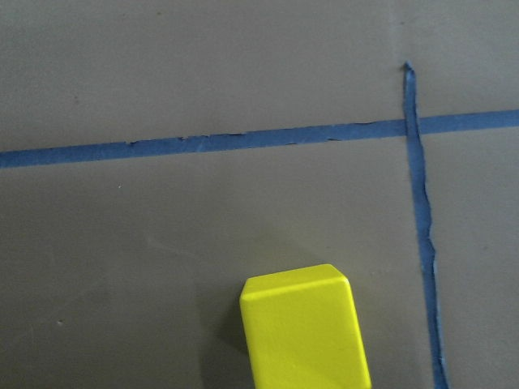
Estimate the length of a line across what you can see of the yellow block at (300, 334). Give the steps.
True size ≈ 4.9 cm
Opposite edges: (247, 344), (358, 324)
Size in the image = √((358 - 247)² + (344 - 324)²) = 113 px
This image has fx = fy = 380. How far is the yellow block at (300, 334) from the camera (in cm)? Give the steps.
Depth = focal length · true size / size in the image = 380 · 4.9 / 113 = 16.5 cm
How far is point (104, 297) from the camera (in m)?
0.21
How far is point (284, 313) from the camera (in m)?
0.16
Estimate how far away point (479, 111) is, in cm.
21.7
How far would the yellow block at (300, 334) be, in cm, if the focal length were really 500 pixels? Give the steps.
Depth = focal length · true size / size in the image = 500 · 4.9 / 113 = 21.7 cm
